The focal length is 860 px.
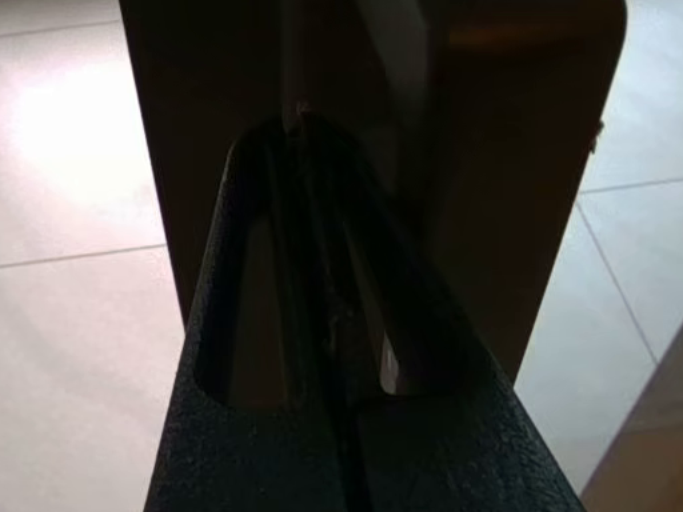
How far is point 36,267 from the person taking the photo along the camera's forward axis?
1372 mm

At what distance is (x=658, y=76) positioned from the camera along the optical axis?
1.660 metres

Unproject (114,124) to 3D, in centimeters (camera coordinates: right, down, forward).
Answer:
(-43.6, -24.8, 156.5)

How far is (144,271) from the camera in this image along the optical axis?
53.91 inches

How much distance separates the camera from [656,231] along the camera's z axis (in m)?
1.439

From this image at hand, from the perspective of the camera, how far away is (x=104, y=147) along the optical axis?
152.8 centimetres

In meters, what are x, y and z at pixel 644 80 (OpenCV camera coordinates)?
(0.558, -0.332, 1.648)

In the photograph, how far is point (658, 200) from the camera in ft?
4.847

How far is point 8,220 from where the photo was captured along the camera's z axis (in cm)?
142.7

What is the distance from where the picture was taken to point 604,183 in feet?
4.899

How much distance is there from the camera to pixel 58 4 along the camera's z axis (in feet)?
5.828
